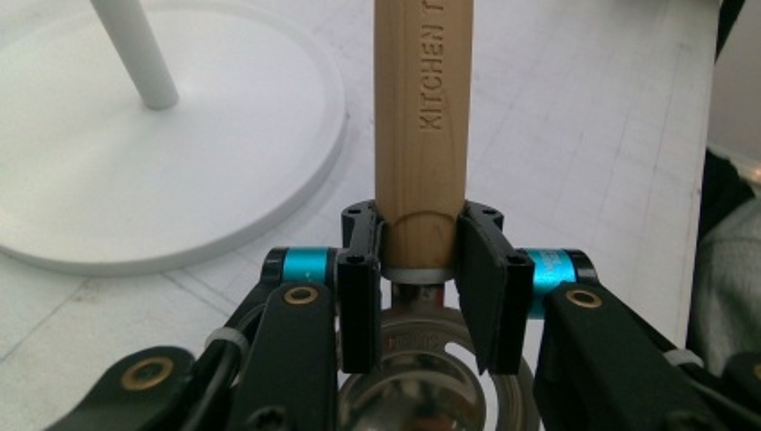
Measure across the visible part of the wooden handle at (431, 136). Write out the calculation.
Real span ≈ 2.2 cm
Endpoints: (376, 136), (465, 136)
Span in pixels = 465 − 376 = 89 px
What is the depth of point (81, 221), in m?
0.176
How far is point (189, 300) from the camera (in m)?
0.171
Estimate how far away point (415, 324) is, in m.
0.094
